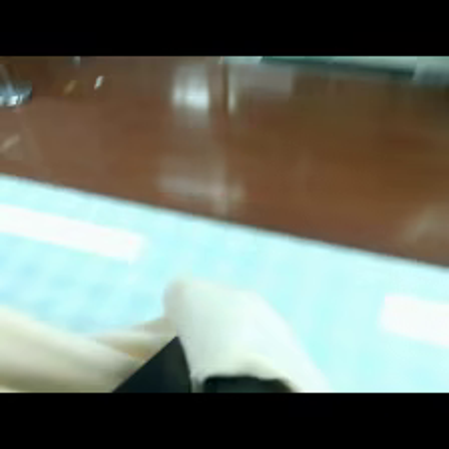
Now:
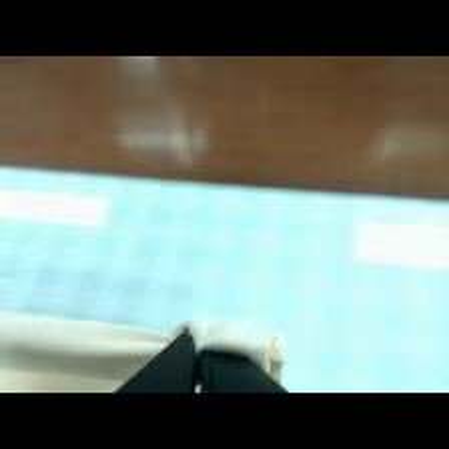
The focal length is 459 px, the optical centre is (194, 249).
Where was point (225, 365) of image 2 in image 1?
on the gripper
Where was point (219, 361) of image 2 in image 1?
on the gripper
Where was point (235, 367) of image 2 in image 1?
on the gripper
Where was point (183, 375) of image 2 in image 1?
on the gripper
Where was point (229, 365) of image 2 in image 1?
on the gripper
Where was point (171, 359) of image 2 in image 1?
on the gripper
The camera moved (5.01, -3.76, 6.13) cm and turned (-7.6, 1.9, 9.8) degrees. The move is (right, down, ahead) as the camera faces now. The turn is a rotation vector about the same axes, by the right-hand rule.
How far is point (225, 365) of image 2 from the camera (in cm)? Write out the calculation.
Same point in image 1: it moves with the camera, so can't triangulate
Depth ≈ 15.1 cm
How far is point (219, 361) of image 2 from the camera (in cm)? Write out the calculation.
Same point in image 1: it moves with the camera, so can't triangulate
Depth ≈ 15.5 cm
